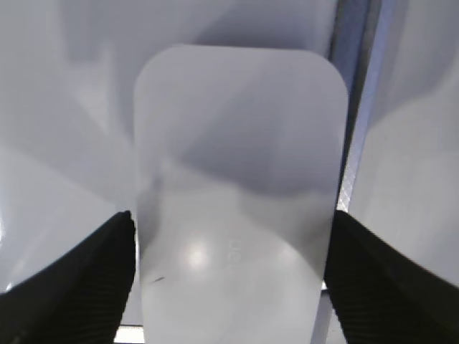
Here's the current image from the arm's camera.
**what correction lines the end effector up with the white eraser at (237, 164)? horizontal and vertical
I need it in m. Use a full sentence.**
The gripper is lined up with the white eraser at (237, 164) once it moves 0.003 m right and 0.029 m up.

